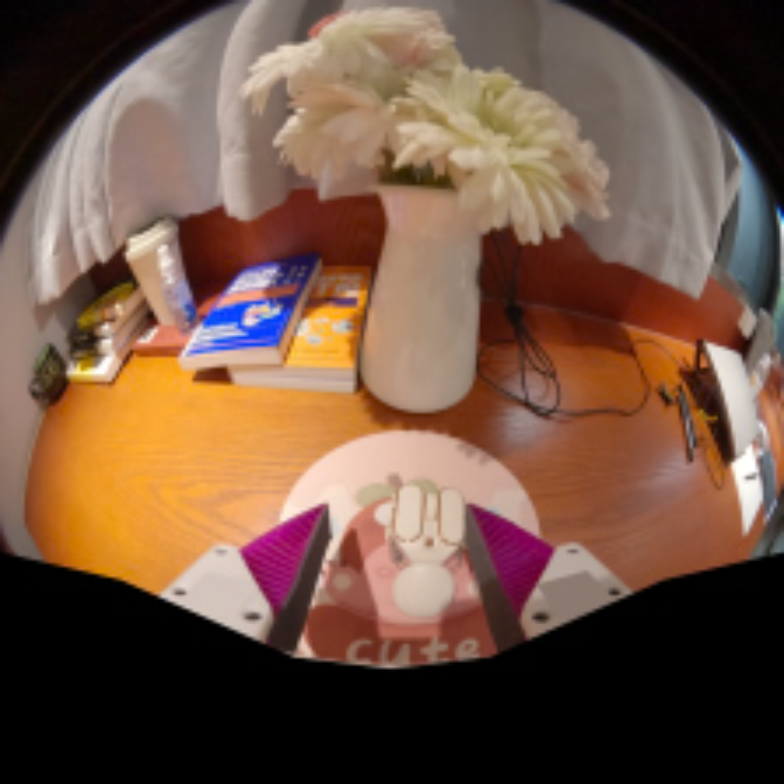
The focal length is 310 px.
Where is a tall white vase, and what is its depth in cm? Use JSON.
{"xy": [421, 309], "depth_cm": 24.2}
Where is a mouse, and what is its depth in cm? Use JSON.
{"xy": [425, 537], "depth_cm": 20.4}
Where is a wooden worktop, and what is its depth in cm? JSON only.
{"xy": [211, 456], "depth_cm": 27.3}
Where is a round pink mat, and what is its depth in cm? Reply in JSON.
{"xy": [355, 470], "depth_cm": 27.1}
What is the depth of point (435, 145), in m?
0.088
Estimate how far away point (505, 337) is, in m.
0.405
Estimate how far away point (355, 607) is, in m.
0.188
